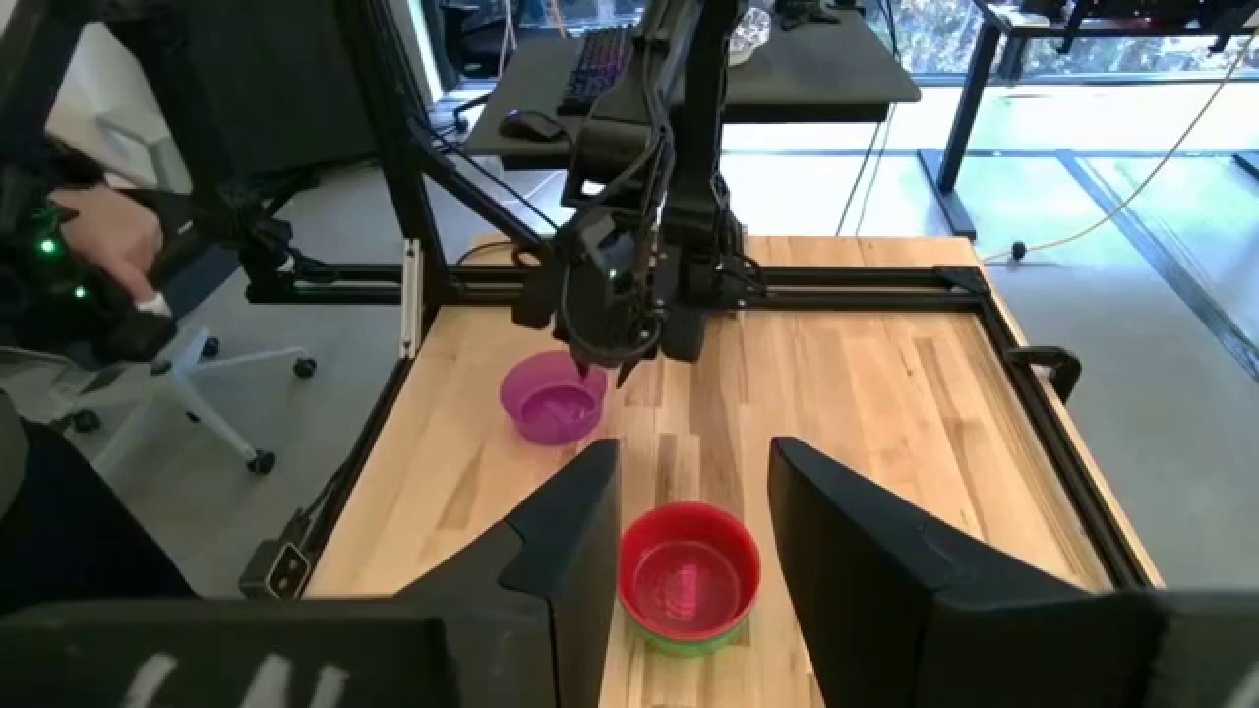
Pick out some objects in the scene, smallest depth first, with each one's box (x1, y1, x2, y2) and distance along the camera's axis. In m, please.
green bowl: [628, 614, 748, 657], 0.500 m
red bowl: [618, 502, 759, 647], 0.550 m
purple bowl: [500, 352, 608, 444], 0.753 m
black desk: [464, 12, 921, 169], 1.162 m
office chair: [53, 191, 317, 474], 1.556 m
black desk: [919, 0, 1222, 240], 2.877 m

